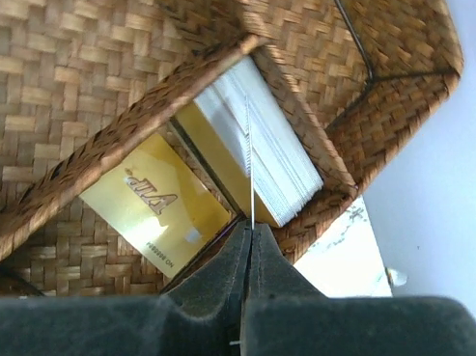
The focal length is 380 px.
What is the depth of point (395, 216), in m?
0.34
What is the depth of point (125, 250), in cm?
21.5
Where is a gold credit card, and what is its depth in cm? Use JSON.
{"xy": [150, 197], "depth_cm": 21.7}
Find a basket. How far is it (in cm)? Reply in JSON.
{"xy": [86, 44], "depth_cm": 19.0}
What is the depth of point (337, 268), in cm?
30.3
